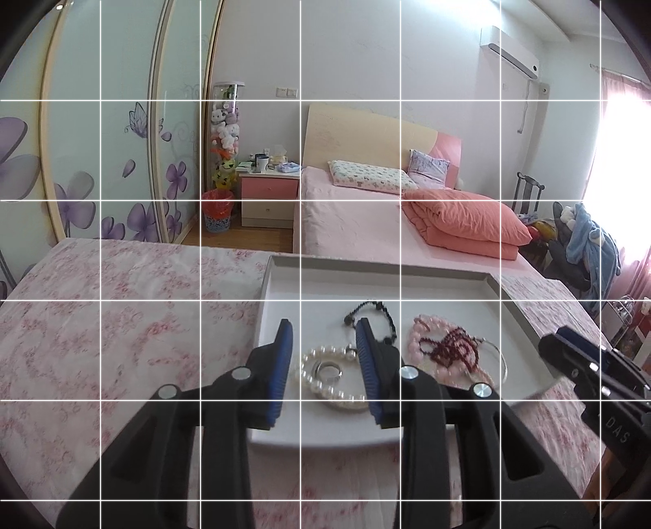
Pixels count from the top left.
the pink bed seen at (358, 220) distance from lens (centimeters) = 125.9
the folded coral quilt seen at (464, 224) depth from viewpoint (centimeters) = 105.4
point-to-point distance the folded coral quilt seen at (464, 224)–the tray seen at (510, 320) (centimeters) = 92.7
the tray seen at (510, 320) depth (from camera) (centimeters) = 26.9
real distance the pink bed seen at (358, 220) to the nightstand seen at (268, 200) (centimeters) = 87.3
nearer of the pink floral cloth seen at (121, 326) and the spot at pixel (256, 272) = pink floral cloth seen at (121, 326)
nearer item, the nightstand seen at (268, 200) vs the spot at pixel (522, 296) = spot at pixel (522, 296)
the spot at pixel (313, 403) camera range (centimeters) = 17.5
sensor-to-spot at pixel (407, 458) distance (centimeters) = 4.6
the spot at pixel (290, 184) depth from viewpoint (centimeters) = 178.1
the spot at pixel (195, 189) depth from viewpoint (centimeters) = 182.6
